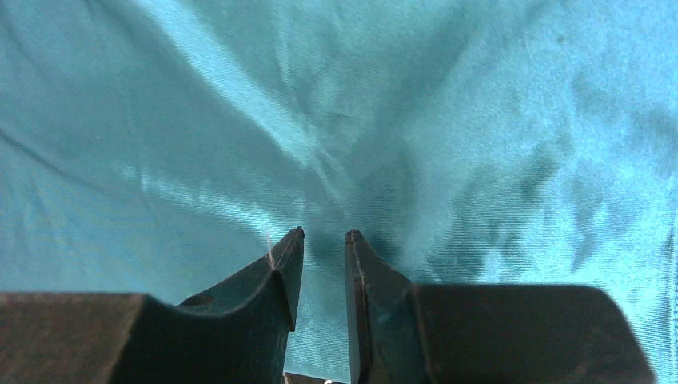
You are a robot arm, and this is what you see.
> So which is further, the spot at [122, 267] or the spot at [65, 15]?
spot at [122, 267]
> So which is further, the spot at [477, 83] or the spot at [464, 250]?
spot at [464, 250]
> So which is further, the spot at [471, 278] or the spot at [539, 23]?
spot at [471, 278]
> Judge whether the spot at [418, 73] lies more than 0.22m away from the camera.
no
